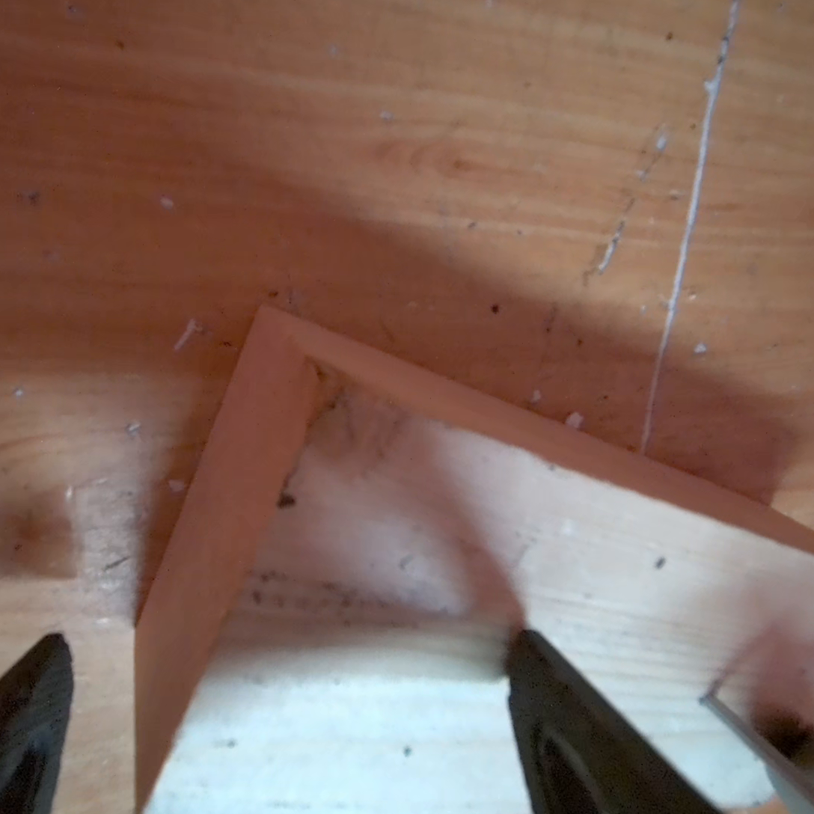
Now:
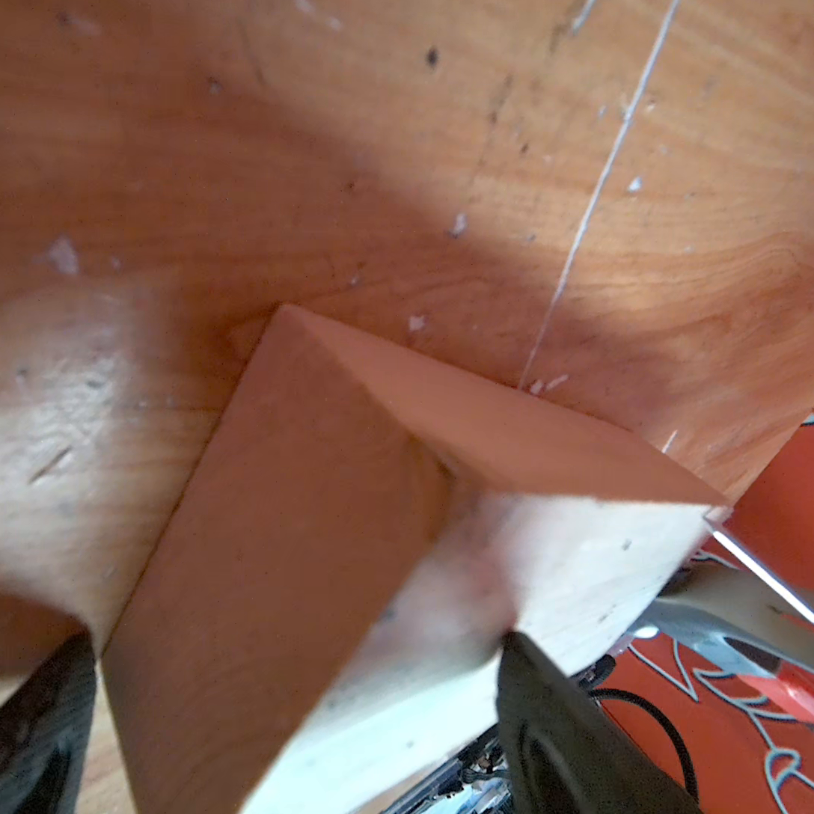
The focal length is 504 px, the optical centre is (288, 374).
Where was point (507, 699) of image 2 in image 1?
on the gripper
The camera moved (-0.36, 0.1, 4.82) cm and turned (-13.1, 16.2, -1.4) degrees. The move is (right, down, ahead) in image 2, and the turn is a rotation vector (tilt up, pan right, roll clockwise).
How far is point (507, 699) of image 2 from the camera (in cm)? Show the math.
Match in image 1: it moves with the camera, so can't triangulate
Depth ≈ 8.5 cm
